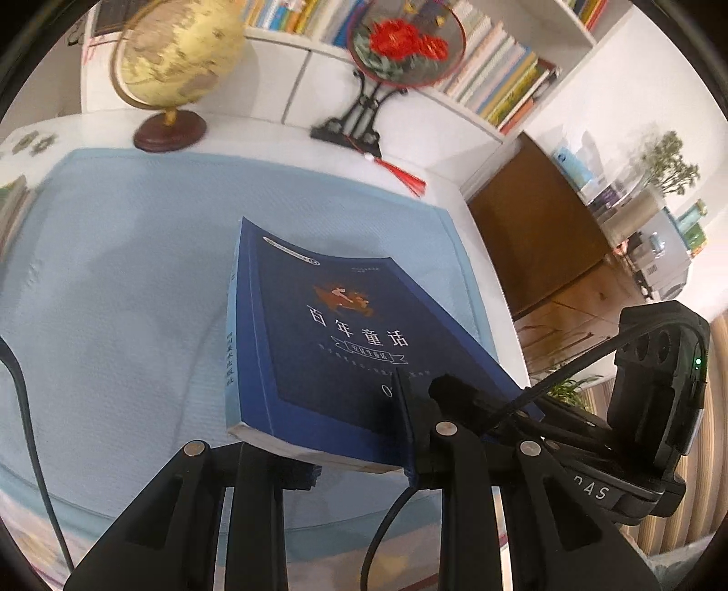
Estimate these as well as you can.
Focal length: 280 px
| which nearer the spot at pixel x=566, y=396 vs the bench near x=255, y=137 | the bench near x=255, y=137 |
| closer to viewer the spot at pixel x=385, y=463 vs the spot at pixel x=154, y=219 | the spot at pixel x=385, y=463 |
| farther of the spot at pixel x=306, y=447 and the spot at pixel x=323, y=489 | the spot at pixel x=323, y=489 |
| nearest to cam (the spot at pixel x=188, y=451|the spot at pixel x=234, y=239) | the spot at pixel x=188, y=451 |
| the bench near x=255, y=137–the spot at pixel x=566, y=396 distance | 185.7 cm |
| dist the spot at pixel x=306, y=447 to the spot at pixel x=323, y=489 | 18.7 cm |
